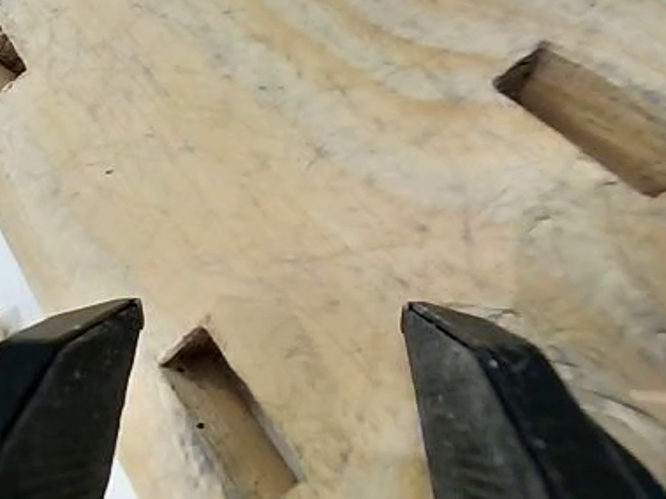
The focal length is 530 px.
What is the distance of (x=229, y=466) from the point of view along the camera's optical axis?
0.328 ft

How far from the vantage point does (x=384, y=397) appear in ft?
0.320

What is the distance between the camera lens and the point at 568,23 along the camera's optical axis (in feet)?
0.385

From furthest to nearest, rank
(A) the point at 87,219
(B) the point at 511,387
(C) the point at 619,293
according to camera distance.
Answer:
(A) the point at 87,219, (C) the point at 619,293, (B) the point at 511,387

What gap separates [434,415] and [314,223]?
4.8 centimetres

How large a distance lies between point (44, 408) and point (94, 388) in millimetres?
15

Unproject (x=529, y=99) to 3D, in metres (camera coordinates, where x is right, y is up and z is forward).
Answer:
(0.042, 0.032, 0.123)

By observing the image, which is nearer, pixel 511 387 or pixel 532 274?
pixel 511 387

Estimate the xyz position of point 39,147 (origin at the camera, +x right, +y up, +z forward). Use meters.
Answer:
(-0.080, 0.028, 0.141)

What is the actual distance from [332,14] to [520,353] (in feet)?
0.314

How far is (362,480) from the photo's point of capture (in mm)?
93

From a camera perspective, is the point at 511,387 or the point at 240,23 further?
the point at 240,23

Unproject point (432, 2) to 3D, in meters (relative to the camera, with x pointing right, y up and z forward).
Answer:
(0.022, 0.055, 0.127)

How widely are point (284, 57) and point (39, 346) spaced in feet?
0.301

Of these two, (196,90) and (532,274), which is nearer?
(532,274)

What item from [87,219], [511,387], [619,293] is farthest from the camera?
[87,219]

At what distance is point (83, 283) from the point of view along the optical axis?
12.3cm

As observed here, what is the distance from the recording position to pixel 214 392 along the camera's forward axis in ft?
0.370

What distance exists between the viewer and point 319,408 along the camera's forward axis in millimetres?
99

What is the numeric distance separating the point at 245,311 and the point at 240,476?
0.033 metres

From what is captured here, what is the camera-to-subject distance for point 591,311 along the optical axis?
0.314 ft

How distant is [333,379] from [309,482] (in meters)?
0.019

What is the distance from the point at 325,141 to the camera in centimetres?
12.1
